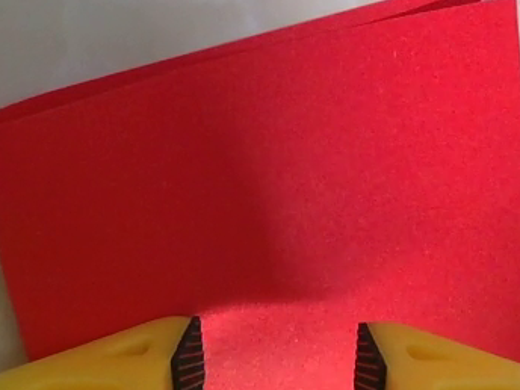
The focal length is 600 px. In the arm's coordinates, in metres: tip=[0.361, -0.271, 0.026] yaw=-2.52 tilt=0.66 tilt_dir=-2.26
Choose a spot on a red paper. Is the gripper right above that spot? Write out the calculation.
Red paper: pixel (297, 183)
Spot straight below the gripper: (255, 327)
Offset right in the picture ≈ 0.007 m
Offset up in the picture ≈ 0.024 m
Picture right, in the arm's axes = (cos(yaw), sin(yaw)) = (cos(-2.52), sin(-2.52)) = (-0.813, -0.582)
Picture up, in the arm's axes = (-sin(yaw), cos(yaw)) = (0.582, -0.813)
Move = offset right * picture right + offset up * picture up = 0.007 * (-0.813, -0.582) + 0.024 * (0.582, -0.813) = (0.008, -0.024) m
Target = tip + move = (0.361, -0.271) + (0.008, -0.024) = (0.369, -0.295) m
Distance to move = sqrt(0.008^2 + (-0.024)^2) = 0.025 m
Lined up (within 0.02 m)? 0.025 >= 0.02, so no
